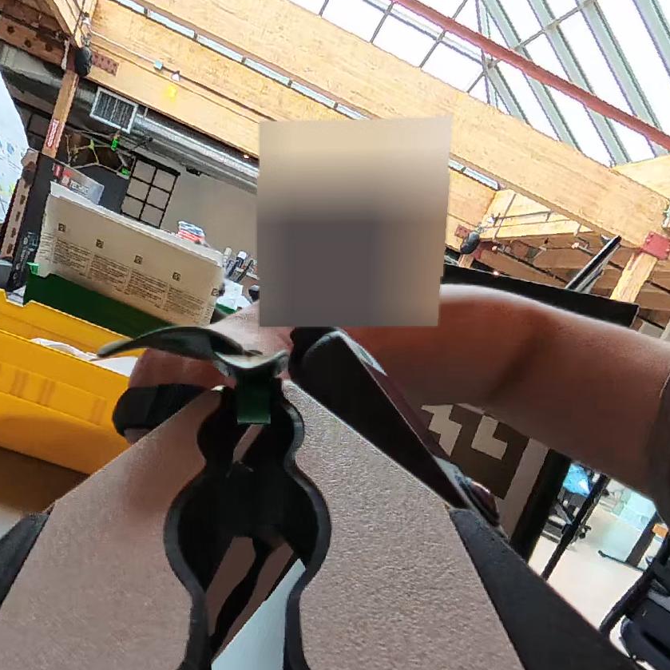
Of the pair the yellow bin near 30,394 and pixel 27,565, the one farther out is the yellow bin near 30,394.
Of the pair pixel 159,449 and pixel 45,407, the one farther out is pixel 45,407.
Of the pair pixel 506,409 and pixel 285,513, the one farther out is pixel 506,409.
